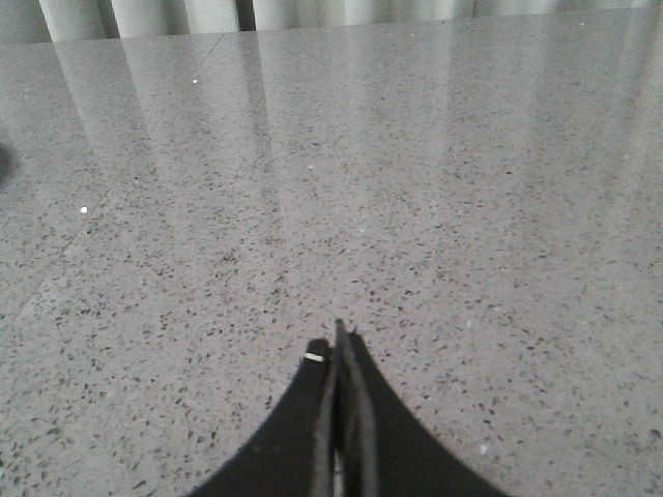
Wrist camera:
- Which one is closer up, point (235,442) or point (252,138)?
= point (235,442)
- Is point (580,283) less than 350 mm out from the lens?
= yes
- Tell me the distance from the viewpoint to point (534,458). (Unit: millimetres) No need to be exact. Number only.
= 151
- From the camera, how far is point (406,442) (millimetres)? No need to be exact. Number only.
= 72
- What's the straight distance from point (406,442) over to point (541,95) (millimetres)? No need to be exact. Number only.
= 387
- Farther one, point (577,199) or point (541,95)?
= point (541,95)
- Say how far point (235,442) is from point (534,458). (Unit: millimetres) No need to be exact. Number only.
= 90
